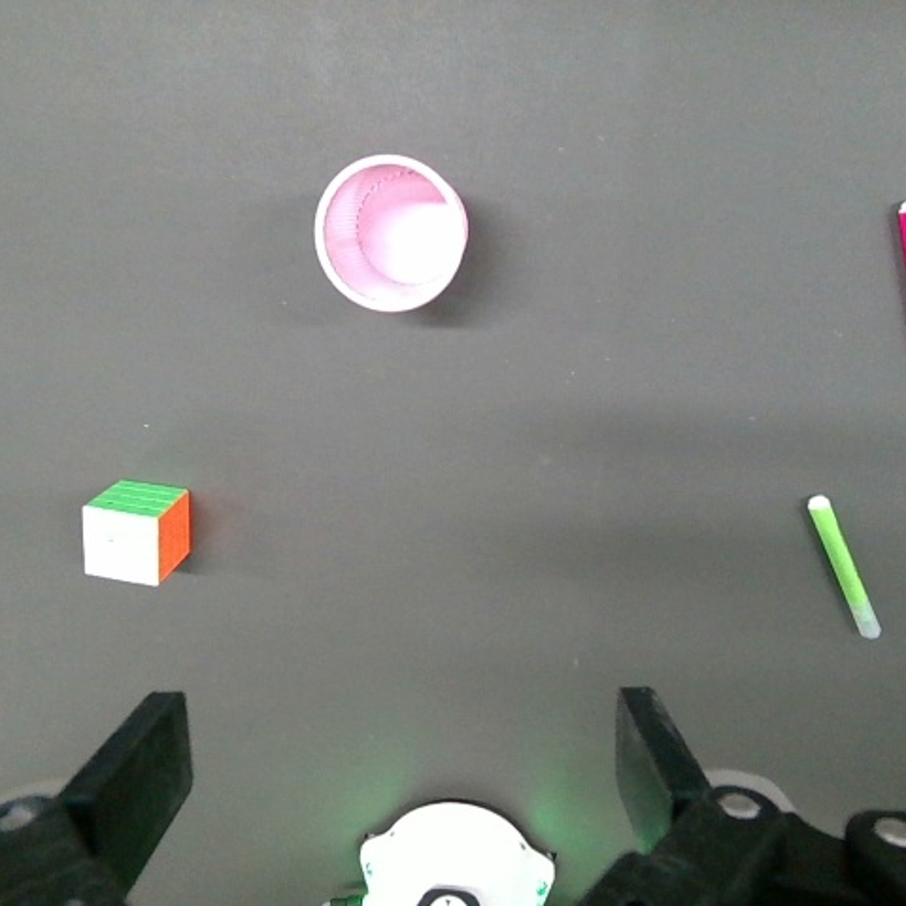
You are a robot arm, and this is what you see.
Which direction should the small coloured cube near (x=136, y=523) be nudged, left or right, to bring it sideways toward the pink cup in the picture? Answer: Right.
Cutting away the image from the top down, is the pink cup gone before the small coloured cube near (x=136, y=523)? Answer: Yes.
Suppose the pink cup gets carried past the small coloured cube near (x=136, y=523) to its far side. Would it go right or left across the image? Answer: Left.
